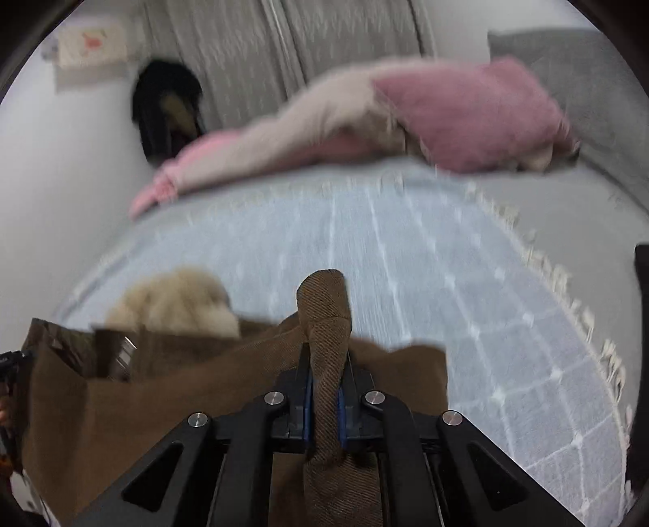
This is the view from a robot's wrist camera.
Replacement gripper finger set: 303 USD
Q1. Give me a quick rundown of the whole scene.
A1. A black two-fingered gripper is pinching a fold of brown fabric in the foreground. Behind it is a bed with a pale blue fringed cover, a pink cushion and rumpled bedding. A fluffy cream-coloured item sits just behind the fabric, and a dark item hangs near the grey patterned doors or panels at the back.

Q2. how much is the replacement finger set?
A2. The replacement gripper finger set costs 303 USD.

Q3. Camera distance of point (x=177, y=224)?
A3. 58.2 cm

Q4. camera to the pale checked bedspread located at (x=467, y=324) longer than camera to the pink cushion located at (x=475, y=118)? Reply YES or NO.
A4. NO

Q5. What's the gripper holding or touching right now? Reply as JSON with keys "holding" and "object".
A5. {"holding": true, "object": "brown fabric item"}

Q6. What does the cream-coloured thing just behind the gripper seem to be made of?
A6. Fluffy, fur-like fabric

Q7. For this image, determine the depth of point (x=301, y=262).
A7. 32.8 cm

